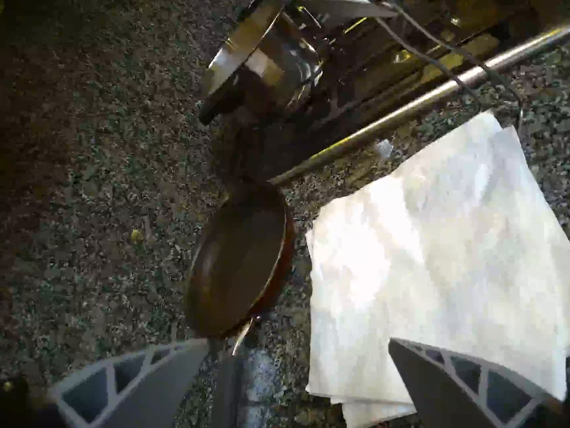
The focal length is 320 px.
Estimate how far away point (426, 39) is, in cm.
34.0
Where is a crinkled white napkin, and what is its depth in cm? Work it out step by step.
Position in the image: (437, 256)
Endpoints: (309, 369), (564, 233)
Size in pixels = √((564 − 309)² + (369 − 233)²) = 289 px
Physical size ≈ 18.6 cm
Depth = focal length × physical size / size in pixels = 320 × 18.6 / 289 = 20.6 cm
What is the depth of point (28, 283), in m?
0.357
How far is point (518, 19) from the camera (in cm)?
26.1
